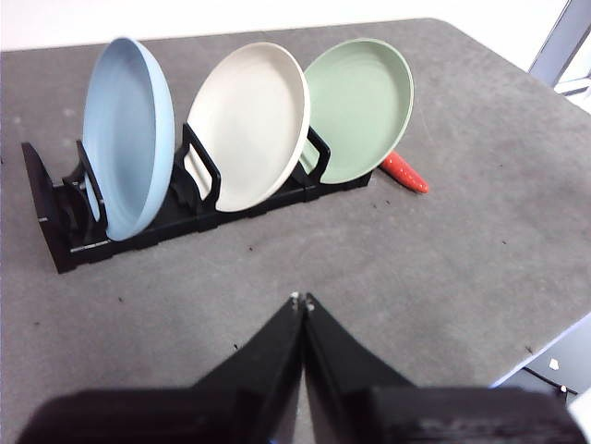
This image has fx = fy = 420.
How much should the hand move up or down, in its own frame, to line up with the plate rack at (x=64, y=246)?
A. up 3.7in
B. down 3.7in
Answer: B. down 3.7in
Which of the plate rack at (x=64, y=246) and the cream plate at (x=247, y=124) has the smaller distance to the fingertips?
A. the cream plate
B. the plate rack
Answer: B. the plate rack
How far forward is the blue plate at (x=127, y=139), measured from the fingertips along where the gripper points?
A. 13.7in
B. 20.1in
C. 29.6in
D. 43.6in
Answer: A. 13.7in
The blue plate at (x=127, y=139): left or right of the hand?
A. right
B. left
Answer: B. left
